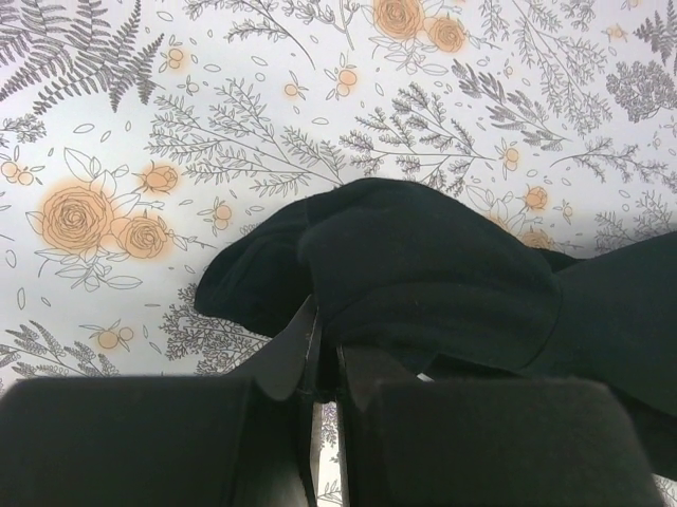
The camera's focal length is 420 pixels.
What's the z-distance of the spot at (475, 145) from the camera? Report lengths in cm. Somewhere near 31.1 cm.
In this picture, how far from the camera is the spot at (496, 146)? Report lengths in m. I'd estimate 0.315 m.
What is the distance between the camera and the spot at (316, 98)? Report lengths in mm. Approximately 289 mm.
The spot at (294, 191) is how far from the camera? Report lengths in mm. 283 mm.
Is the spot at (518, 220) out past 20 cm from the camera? yes
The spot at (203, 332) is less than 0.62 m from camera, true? yes
